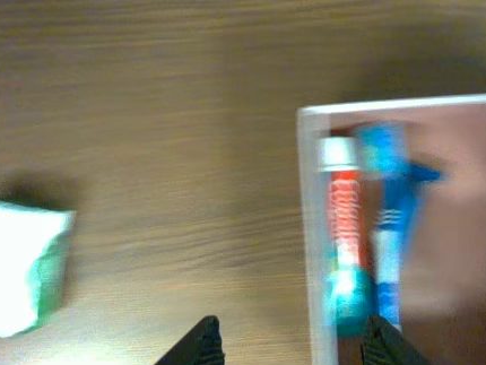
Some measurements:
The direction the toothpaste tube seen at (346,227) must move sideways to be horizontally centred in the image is left.
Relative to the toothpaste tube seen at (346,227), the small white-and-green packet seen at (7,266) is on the left in the image.
